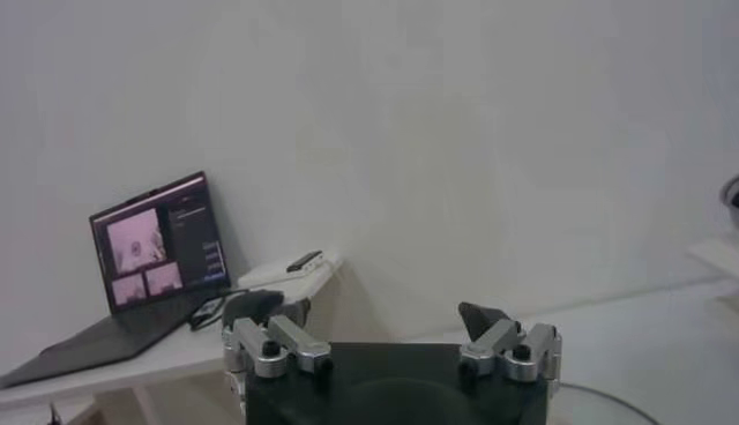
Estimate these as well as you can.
measured depth of the laptop at (x=156, y=250) - 86.2 centimeters.
measured depth of the point at (x=82, y=308) - 101.6 centimeters.
line length the point at (x=28, y=38) to the point at (x=707, y=223) - 142.8 centimeters.
the point at (x=28, y=38) depth from viewpoint - 88.7 centimeters.
farther item, the point at (x=213, y=169) vs the point at (x=580, y=166) - The point at (x=213, y=169).
